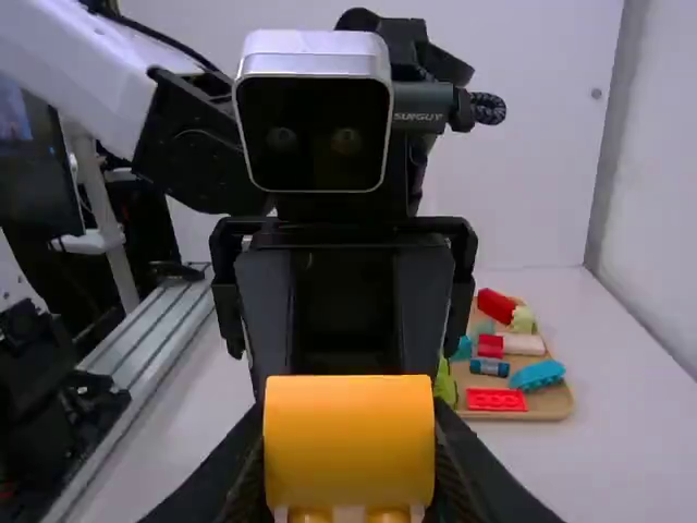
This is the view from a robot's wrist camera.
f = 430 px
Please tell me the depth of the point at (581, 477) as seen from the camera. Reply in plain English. Along the camera's viewing axis, the point at (581, 477) is 406 millimetres out.
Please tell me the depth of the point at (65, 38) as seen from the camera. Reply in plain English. Along the camera's viewing axis, the point at (65, 38) is 211 millimetres out.
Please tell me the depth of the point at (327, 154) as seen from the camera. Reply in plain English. Along the camera's viewing axis, the point at (327, 154) is 129 millimetres out.
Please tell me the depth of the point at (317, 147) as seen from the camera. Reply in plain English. Along the camera's viewing axis, the point at (317, 147) is 127 millimetres out.
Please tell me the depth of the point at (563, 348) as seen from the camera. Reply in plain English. Along the camera's viewing axis, the point at (563, 348) is 587 millimetres out.
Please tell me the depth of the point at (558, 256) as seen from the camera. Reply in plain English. Along the camera's viewing axis, the point at (558, 256) is 803 millimetres out.
